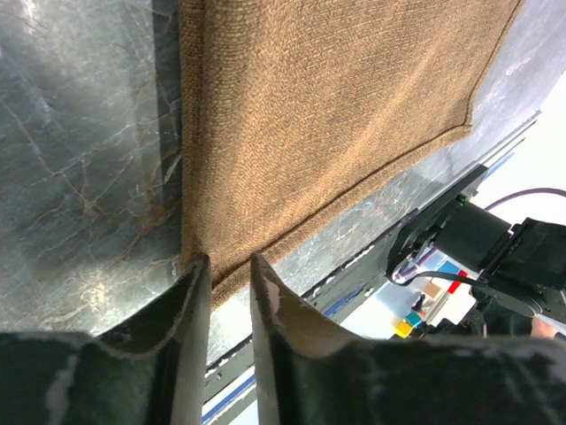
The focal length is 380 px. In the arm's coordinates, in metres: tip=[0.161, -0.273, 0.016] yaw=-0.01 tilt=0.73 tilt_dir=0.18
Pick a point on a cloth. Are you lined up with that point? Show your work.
Cloth: at (330, 84)
Spot straight below the gripper: (214, 249)
Gap right in the image ~ 0.054 m
Gap up in the image ~ 0.054 m
Image right, in the arm's axes = (cos(yaw), sin(yaw)) = (cos(-0.01), sin(-0.01)) = (1.000, -0.010)
Image up, in the arm's axes = (-sin(yaw), cos(yaw)) = (0.010, 1.000)
Move = gap right * image right + gap up * image up = 0.054 * (1.000, -0.010) + 0.054 * (0.010, 1.000) = (0.055, 0.053) m
Target = tip + move = (0.161, -0.273) + (0.055, 0.053) = (0.216, -0.220) m
Length of the move = sqrt(0.055**2 + 0.053**2) = 0.076 m
Lined up (within 0.02 m)? 0.076 >= 0.02, so no
